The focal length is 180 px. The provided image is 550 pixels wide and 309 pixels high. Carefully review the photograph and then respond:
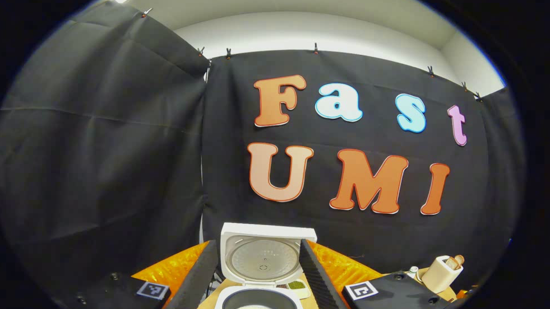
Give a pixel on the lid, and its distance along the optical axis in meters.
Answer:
(266,252), 0.372 meters

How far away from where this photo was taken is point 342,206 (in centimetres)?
73.7

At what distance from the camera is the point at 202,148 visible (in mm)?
935

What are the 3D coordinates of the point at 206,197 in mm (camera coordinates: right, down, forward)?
(-384, 276, 931)

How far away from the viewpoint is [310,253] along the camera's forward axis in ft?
0.41

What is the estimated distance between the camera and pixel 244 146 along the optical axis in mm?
893

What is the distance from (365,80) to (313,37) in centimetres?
45.7

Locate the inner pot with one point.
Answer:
(259, 308)

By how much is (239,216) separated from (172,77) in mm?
901

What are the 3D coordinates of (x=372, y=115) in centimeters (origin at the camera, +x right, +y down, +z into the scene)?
(45.5, -21.2, 73.2)

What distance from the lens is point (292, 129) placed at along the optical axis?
82.8 cm

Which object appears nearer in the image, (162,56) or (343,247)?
(162,56)

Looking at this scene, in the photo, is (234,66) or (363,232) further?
(234,66)

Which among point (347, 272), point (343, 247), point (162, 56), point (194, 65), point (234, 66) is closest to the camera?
point (347, 272)

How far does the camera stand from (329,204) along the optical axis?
75.6 centimetres

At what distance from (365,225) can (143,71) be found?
1.23m

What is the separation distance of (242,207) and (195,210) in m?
0.27

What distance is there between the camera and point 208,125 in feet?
3.06

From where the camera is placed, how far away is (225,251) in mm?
363
